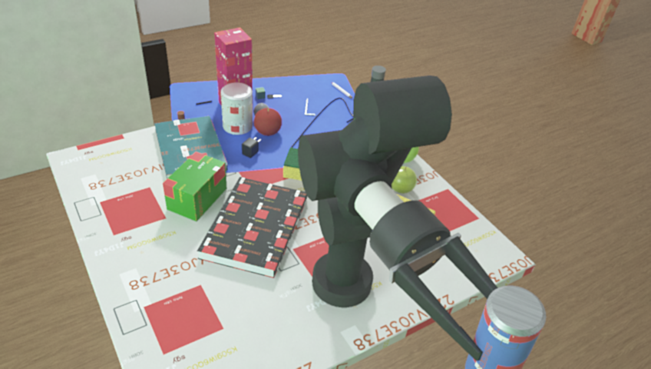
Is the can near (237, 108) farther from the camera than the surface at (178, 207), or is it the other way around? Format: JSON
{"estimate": "can near (237, 108)"}
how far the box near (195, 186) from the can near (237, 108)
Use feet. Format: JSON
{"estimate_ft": 0.9}
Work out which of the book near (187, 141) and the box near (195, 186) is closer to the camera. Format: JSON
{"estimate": "box"}
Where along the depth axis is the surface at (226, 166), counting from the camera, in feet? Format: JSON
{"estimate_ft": 4.2}
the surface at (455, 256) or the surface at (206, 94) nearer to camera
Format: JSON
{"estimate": "surface at (455, 256)"}
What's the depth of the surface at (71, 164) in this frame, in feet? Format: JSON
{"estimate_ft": 4.1}
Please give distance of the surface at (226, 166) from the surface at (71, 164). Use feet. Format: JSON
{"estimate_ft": 1.1}
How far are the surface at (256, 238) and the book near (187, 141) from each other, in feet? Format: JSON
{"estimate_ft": 1.2}
